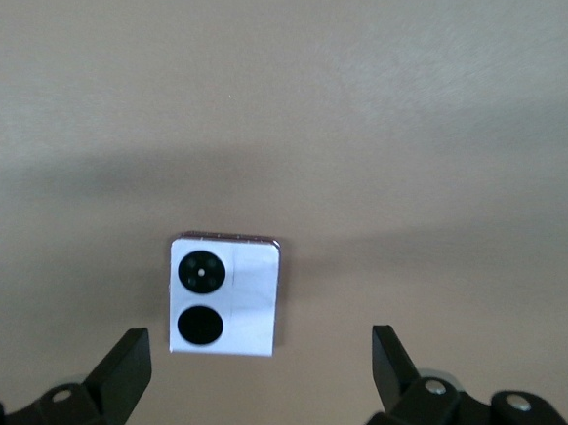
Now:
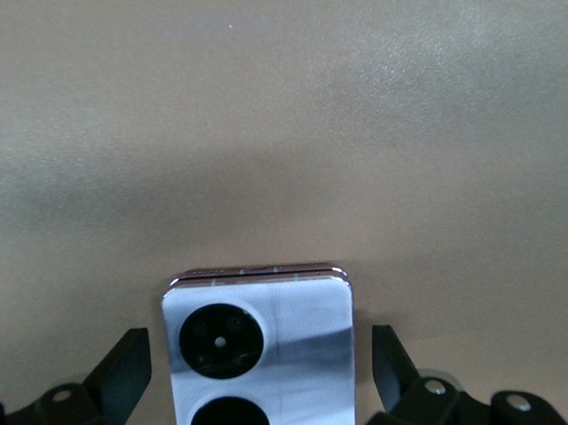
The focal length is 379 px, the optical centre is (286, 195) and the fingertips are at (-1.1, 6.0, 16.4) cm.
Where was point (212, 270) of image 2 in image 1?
[201, 232]
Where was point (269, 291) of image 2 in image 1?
[232, 247]
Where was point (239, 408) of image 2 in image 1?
[207, 313]
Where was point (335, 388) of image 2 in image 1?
[263, 308]
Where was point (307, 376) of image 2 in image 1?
[248, 299]
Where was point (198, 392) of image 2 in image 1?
[185, 300]
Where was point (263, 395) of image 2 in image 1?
[221, 307]
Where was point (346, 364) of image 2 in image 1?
[271, 294]
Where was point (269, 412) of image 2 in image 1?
[224, 318]
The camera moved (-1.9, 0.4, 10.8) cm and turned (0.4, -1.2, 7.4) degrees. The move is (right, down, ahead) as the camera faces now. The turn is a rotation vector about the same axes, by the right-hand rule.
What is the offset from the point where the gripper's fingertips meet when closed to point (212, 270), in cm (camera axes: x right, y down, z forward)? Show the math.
Same point in image 1: (201, 232)
Lens distortion: small
With the camera's turn undone = (201, 232) rotated by (-0.4, 1.2, -7.4) degrees = (215, 245)
Shift in y = 245 - 270 = -25 px
Pixels from centre = 245 - 195 = 50 px
Depth = (focal length * move down - pixels from centre * move ahead) / shift = (379 * 0.4 - 50 * 10.8) / (-25) = (151.6 - 540) / (-25) = -388.4 / (-25) = 15.5 cm
Right of the camera = (x - centre x) * depth / focal length = (212 - 286) * 15.5 / 379 = -3.0 cm
Down from the camera = (y - centre y) * depth / focal length = (270 - 195) * 15.5 / 379 = 3.1 cm
Offset = (right, down, depth) - fingertips = (-3.0, 3.1, 15.5) - (-1.1, 6.0, 16.4) = (-1.9, -2.9, -0.9) cm
Would the fingertips close on that exact spot? no
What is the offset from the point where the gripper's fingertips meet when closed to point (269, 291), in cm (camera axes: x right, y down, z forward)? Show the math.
Same point in image 1: (232, 247)
Lens distortion: small
With the camera's turn undone = (232, 247) rotated by (-0.4, 1.2, -7.4) degrees = (247, 256)
Shift in y = 256 - 291 = -35 px
Pixels from centre = 256 - 195 = 61 px
Depth = (focal length * move down - pixels from centre * move ahead) / shift = (379 * 0.4 - 61 * 10.8) / (-35) = (151.6 - 658.8) / (-35) = -507.2 / (-35) = 14.5 cm
Right of the camera = (x - centre x) * depth / focal length = (269 - 286) * 14.5 / 379 = -0.7 cm
Down from the camera = (y - centre y) * depth / focal length = (291 - 195) * 14.5 / 379 = 3.7 cm
Offset = (right, down, depth) - fingertips = (-0.7, 3.7, 14.5) - (-1.1, 6.0, 16.4) = (0.4, -2.3, -1.9) cm
Would the fingertips close on that exact spot? no
